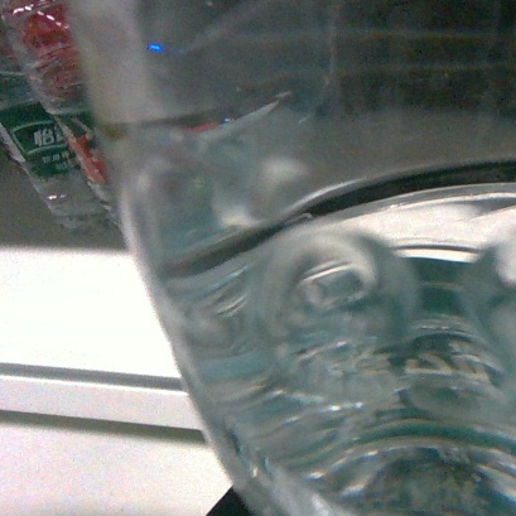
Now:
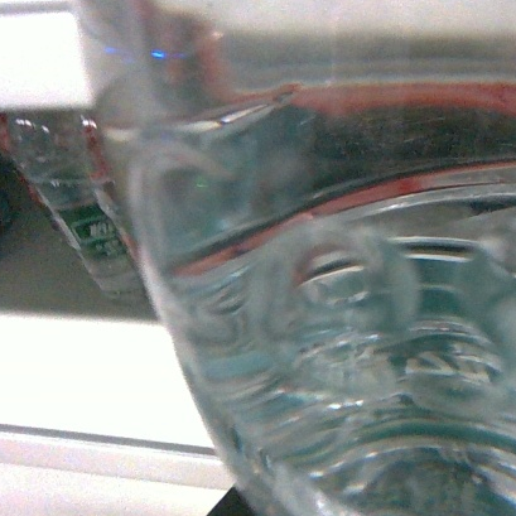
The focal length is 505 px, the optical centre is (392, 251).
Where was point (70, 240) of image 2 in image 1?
[11, 150]
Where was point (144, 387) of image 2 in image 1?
[104, 318]
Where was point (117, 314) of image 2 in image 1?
[77, 246]
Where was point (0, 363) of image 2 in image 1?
out of view
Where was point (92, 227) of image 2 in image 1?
[37, 134]
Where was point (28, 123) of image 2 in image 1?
out of view
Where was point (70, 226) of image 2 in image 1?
[9, 131]
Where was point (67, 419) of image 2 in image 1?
[14, 355]
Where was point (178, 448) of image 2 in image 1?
[142, 380]
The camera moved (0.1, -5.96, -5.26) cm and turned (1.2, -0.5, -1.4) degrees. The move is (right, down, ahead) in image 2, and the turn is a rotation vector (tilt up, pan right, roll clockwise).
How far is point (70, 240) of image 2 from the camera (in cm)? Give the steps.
In image 1: (11, 150)
Lens distortion: small
Corrected for the turn = (11, 150) rotated by (-1.2, 0.5, 1.4) degrees = (22, 152)
Parallax in y = 152 − 240 = -88 px
Pixels from centre = 152 − 251 = -99 px
Depth = (focal length × move down − pixels from centre × move ahead) / parallax = (505 × (-5.96) − (-99) × (-5.26)) / (-88) = (-3009.8 − 520.74) / (-88) = -3530.54 / (-88) = 40.1 cm
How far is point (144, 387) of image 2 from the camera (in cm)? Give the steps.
In image 1: (104, 318)
Lens distortion: small
Corrected for the turn = (104, 318) rotated by (-1.2, 0.5, 1.4) degrees = (107, 321)
Parallax in y = 321 − 387 = -66 px
Pixels from centre = 321 − 251 = 70 px
Depth = (focal length × move down − pixels from centre × move ahead) / parallax = (505 × (-5.96) − 70 × (-5.26)) / (-66) = (-3009.8 − (-368.2)) / (-66) = -2641.6 / (-66) = 40.0 cm
